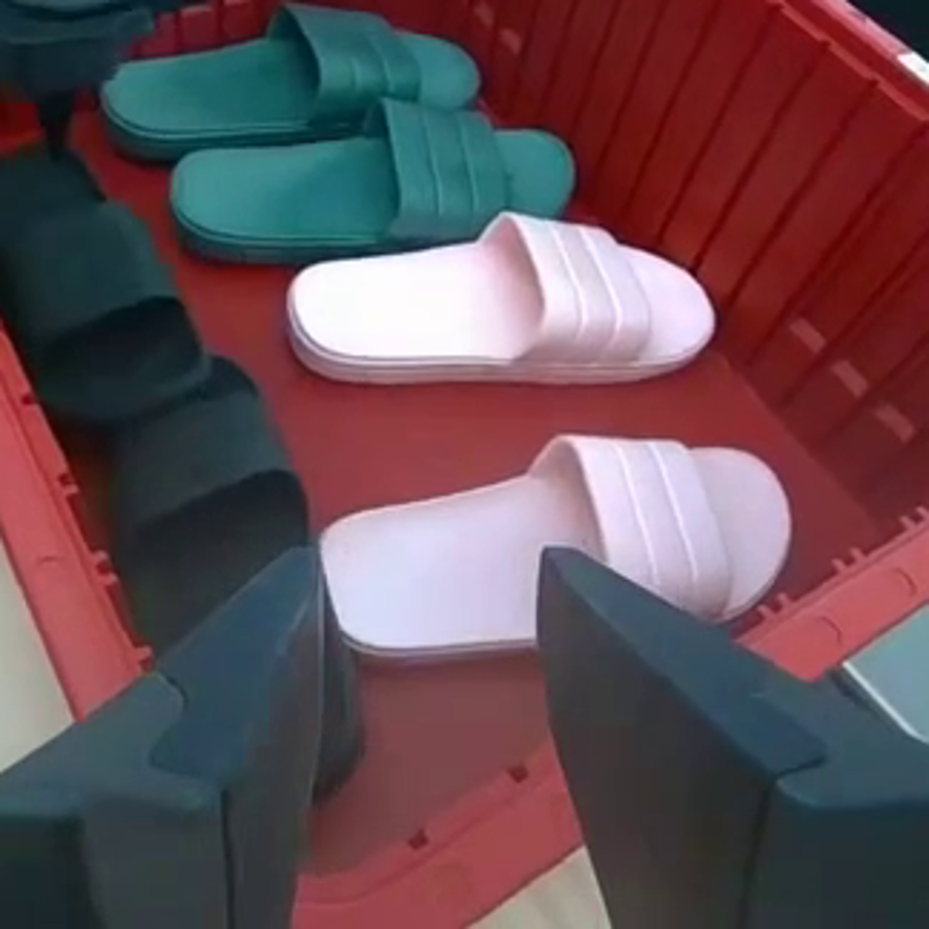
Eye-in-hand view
If you want to line up with the pale pink slide @ (537,308), is it a left or a right move?
A. right
B. left
A. right
From the fingertips, how far forward (along the gripper axis) is the pale pink slide @ (537,308)?
A. 66.9 centimetres
B. 40.9 centimetres
B. 40.9 centimetres
